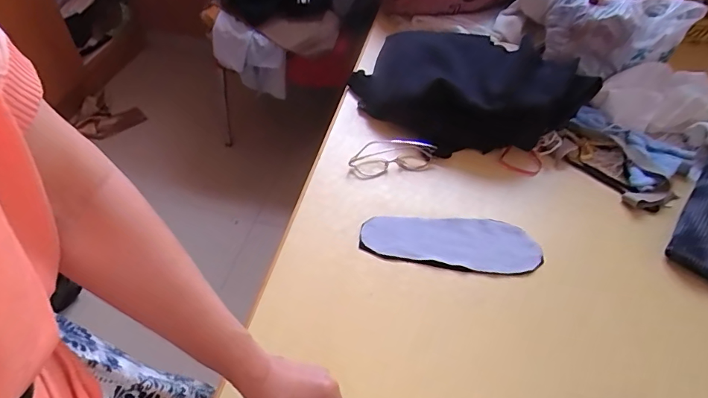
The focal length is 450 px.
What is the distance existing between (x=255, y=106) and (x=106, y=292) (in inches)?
43.90

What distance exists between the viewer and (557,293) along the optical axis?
0.54 metres

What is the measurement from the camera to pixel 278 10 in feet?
4.08

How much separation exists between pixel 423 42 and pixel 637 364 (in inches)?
22.18

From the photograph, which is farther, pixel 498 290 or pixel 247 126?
pixel 247 126

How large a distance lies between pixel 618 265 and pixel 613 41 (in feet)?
1.19

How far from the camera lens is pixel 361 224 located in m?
0.58

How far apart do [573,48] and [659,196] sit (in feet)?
0.85

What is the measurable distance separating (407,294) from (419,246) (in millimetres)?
63

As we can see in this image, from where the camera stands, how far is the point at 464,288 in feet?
1.76

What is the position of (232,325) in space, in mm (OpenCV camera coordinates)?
(-94, 98, 347)

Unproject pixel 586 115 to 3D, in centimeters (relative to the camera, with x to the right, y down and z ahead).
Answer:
(37.2, -13.3, 71.6)

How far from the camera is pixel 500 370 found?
48.0 centimetres

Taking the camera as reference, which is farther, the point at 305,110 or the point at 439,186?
the point at 305,110

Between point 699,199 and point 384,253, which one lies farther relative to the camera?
point 699,199

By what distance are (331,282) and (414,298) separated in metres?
0.10

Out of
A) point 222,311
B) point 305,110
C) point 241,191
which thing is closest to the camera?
point 222,311

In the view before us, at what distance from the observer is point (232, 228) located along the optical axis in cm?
126.6

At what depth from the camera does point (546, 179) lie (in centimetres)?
66.3

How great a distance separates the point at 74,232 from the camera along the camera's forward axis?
0.949 ft

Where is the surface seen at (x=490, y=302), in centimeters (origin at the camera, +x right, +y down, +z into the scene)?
(16.0, 12.2, 52.6)

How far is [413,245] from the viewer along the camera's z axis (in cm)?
55.6

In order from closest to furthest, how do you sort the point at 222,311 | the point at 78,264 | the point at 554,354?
the point at 78,264, the point at 222,311, the point at 554,354
